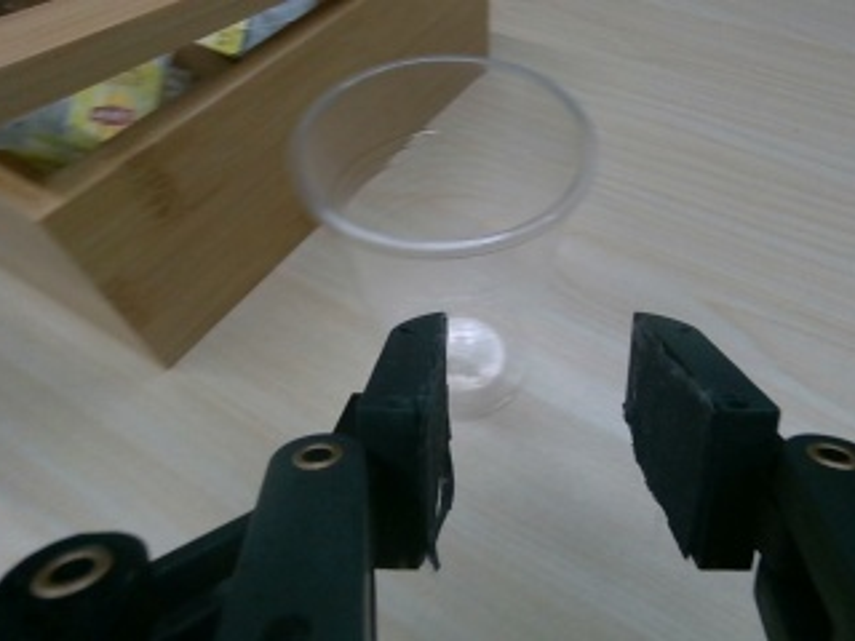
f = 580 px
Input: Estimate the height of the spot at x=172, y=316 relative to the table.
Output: 1.9cm.
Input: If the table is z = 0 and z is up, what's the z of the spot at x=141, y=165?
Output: 7.1cm.
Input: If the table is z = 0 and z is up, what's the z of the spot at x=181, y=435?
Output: 0.0cm.
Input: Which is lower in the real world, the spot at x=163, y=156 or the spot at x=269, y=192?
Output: The spot at x=269, y=192.
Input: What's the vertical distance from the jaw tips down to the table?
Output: 8.3cm.
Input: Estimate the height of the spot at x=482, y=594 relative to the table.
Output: 0.0cm.
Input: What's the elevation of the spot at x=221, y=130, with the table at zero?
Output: 6.5cm.
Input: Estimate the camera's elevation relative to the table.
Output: 17.9cm.
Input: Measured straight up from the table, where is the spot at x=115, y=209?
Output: 6.5cm.
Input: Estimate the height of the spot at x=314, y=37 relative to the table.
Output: 7.3cm.
